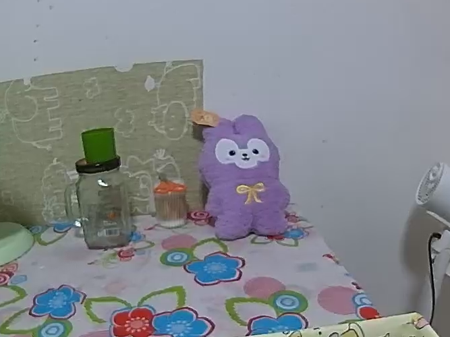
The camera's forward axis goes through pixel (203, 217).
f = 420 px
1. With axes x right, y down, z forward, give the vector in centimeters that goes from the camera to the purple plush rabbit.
(6.2, -11.0, 66.4)
